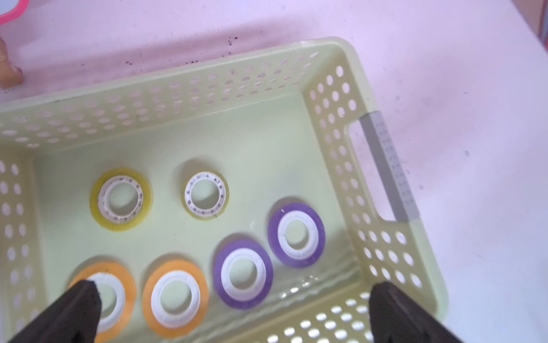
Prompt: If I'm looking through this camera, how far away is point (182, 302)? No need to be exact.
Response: 9 inches

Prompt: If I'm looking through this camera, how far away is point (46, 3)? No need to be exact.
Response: 9 inches

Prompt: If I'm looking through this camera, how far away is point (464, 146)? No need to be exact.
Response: 14 inches

